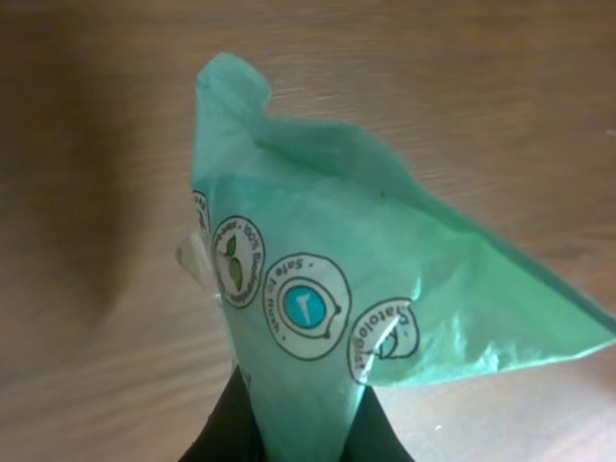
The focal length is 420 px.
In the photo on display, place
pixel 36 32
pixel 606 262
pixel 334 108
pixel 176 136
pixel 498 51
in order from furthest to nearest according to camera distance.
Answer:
pixel 606 262, pixel 498 51, pixel 334 108, pixel 176 136, pixel 36 32

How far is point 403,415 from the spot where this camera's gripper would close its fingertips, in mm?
191

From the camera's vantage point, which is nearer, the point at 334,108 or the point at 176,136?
the point at 176,136

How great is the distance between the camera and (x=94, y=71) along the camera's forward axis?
0.12 meters

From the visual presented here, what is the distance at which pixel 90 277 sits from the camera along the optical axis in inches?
5.55

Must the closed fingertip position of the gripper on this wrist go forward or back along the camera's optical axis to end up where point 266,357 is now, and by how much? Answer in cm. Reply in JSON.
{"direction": "back", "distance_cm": 3.0}

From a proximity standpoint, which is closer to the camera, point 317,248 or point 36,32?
point 317,248

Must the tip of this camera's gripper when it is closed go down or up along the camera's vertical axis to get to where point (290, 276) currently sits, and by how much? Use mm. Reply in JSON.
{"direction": "up", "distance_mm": 27}

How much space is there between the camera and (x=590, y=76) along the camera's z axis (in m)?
0.23

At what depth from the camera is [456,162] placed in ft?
0.67

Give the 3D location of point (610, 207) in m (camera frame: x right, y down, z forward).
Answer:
(0.203, -0.016, 0.284)

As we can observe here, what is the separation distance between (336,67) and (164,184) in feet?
0.25

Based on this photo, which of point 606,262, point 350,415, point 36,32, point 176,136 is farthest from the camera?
point 606,262

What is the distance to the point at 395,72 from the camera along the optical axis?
170mm

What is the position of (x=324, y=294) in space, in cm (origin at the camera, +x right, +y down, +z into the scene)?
(0.2, 1.0, 6.6)

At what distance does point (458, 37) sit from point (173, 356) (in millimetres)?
179

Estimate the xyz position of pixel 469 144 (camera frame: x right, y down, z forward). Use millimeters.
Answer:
(77, -42, 202)

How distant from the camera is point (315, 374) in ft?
0.21

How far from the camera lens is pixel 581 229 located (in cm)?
27.7

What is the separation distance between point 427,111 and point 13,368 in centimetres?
19.0

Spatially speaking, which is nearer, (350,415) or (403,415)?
(350,415)

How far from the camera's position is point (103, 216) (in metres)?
0.14

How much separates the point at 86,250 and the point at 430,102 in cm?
15.0

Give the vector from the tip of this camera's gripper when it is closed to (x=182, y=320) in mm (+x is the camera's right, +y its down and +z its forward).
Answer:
(-46, 1, 69)

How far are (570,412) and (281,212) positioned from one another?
42.5 centimetres

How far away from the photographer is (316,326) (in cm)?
6.5

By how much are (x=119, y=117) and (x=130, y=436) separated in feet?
0.43
